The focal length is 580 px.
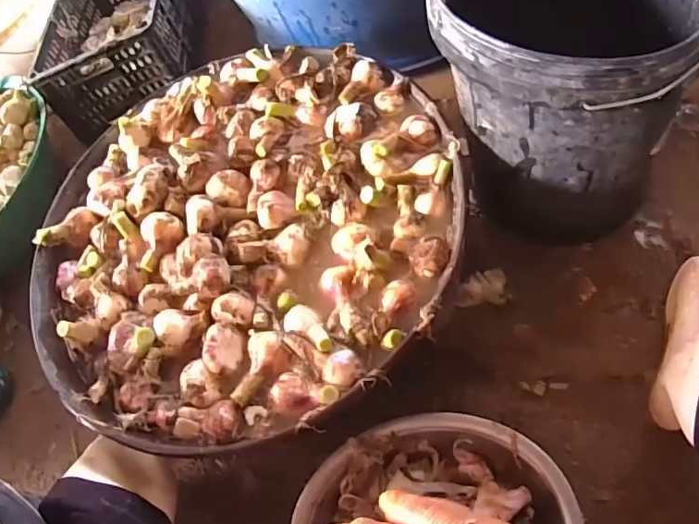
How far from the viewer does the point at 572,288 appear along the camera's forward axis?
0.756m

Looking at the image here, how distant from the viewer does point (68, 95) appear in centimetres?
105.2

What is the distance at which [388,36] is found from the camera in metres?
0.886

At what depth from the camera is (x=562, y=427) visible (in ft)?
2.236

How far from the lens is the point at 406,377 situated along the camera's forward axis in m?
0.756

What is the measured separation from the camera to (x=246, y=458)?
2.474ft

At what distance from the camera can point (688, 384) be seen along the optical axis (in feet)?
1.758
